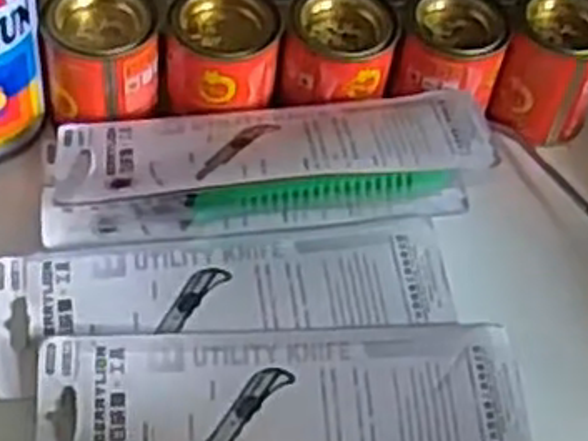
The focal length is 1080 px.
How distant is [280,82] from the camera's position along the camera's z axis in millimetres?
549

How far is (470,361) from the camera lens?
458 millimetres

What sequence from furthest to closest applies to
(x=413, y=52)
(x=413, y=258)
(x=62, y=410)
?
1. (x=413, y=52)
2. (x=413, y=258)
3. (x=62, y=410)

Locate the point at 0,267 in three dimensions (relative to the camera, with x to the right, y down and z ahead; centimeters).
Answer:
(-12.7, 2.0, 47.2)

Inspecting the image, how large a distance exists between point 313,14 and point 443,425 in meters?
0.213

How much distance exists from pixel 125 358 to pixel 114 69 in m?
0.144

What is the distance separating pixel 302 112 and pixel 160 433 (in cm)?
17.0

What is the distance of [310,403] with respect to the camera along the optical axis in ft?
1.450

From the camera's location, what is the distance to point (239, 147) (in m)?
0.490

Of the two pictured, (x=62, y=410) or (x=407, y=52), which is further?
(x=407, y=52)

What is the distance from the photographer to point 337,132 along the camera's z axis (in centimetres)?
49.7

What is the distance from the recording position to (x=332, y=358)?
0.453 m

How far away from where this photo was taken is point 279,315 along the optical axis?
46.7 centimetres

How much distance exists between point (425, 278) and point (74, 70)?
191 millimetres

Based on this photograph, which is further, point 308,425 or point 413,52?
point 413,52

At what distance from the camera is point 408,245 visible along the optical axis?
1.606 feet

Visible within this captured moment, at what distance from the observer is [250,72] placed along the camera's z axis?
0.520 m

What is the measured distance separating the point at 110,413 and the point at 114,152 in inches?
4.85

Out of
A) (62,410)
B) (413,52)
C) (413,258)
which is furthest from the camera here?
(413,52)

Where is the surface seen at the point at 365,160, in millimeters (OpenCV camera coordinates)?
(32, -26, 477)

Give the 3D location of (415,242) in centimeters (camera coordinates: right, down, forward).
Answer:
(5.5, 1.0, 49.1)

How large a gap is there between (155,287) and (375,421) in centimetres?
11.1

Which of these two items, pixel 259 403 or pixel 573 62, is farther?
pixel 573 62
